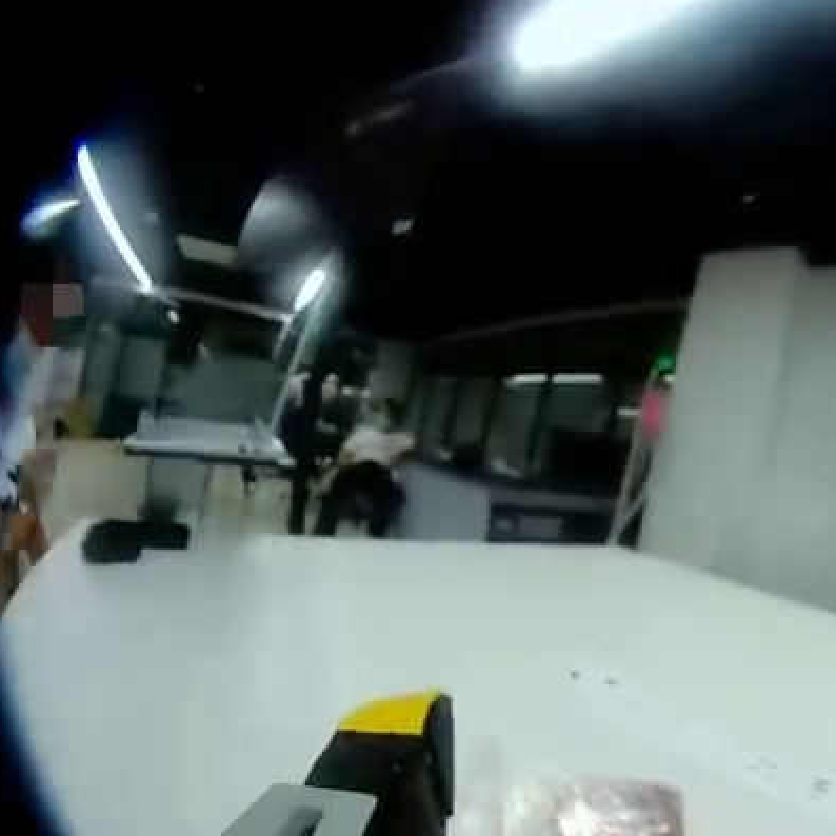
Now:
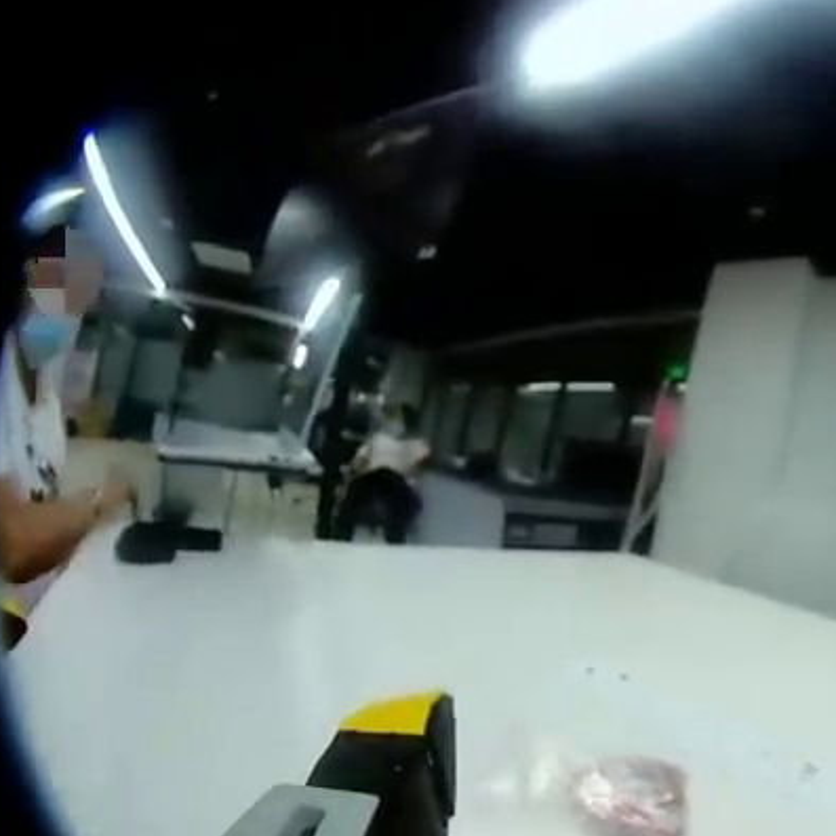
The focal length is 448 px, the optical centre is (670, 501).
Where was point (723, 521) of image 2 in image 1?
[712, 512]
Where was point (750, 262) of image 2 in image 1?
[740, 251]
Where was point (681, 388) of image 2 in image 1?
[669, 379]
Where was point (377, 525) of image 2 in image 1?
[361, 519]
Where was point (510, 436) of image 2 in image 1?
[496, 429]
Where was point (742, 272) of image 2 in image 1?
[731, 262]
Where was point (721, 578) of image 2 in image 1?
[710, 570]
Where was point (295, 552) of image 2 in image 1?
[276, 549]
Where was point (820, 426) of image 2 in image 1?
[810, 416]
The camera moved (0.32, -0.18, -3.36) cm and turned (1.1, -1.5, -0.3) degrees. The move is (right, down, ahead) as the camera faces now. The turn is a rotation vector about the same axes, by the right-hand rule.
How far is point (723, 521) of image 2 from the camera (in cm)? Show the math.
Same point in image 1: (712, 512)
Lens distortion: small
Without the rotation = (712, 512) rotated by (-1.1, 1.5, 0.3) degrees = (724, 521)
Disparity in x = 724 - 723 = 1 px, too small to triangulate
Estimated depth ≈ 274.5 cm
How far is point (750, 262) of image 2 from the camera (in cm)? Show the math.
Same point in image 1: (740, 251)
Lens distortion: too large to triangulate
Estimated depth ≈ 284.6 cm
